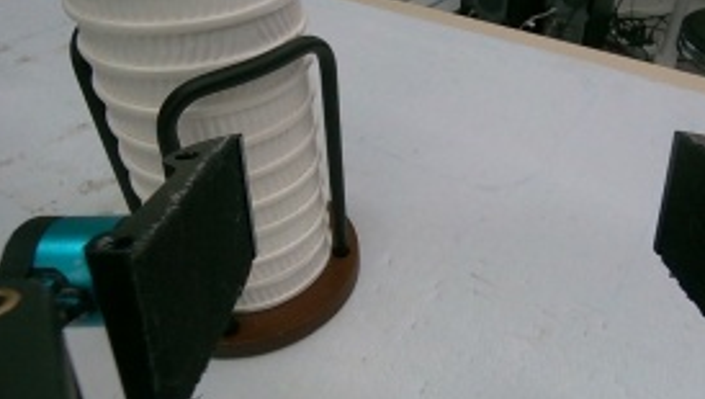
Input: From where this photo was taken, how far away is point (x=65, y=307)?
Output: 8.1 centimeters
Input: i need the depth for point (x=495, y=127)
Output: 37.8 centimeters
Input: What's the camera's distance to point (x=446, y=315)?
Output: 25.7 centimeters
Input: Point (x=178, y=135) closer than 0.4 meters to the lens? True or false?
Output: true
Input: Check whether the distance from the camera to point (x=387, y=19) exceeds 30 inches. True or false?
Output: false
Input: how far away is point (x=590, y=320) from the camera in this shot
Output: 24.9 centimeters
